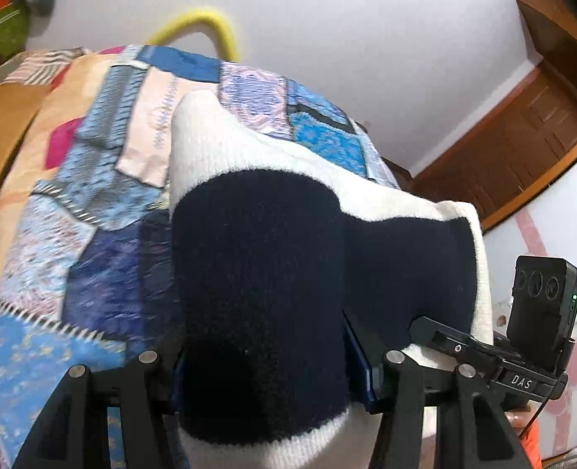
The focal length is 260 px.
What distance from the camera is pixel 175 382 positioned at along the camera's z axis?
64mm

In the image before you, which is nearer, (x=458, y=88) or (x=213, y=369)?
(x=213, y=369)

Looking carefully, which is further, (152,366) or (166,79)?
(166,79)

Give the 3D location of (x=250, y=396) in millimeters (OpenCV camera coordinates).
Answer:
(-11, 51, 68)

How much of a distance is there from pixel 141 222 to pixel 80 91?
0.336 metres

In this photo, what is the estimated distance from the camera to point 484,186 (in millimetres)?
1619

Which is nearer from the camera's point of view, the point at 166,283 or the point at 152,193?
the point at 166,283

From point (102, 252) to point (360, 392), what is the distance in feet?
0.898

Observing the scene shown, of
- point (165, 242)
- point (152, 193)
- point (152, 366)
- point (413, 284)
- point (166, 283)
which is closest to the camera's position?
point (152, 366)

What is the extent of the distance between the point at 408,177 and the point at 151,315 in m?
2.577

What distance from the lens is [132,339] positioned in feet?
0.618

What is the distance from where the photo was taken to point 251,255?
3.43 inches

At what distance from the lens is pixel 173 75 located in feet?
1.432

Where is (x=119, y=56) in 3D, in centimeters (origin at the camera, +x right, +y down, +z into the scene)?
(-35.3, -38.9, 36.0)

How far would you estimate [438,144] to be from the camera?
202.5cm

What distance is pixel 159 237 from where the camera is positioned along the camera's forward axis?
0.853 feet

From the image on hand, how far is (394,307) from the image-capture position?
14.5cm

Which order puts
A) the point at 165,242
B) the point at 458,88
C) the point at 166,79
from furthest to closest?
1. the point at 458,88
2. the point at 166,79
3. the point at 165,242

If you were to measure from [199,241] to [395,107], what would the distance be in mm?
1973

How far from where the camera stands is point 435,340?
0.142 metres

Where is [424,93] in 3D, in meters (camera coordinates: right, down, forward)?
(1.024, -1.045, 1.509)

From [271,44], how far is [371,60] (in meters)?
0.617
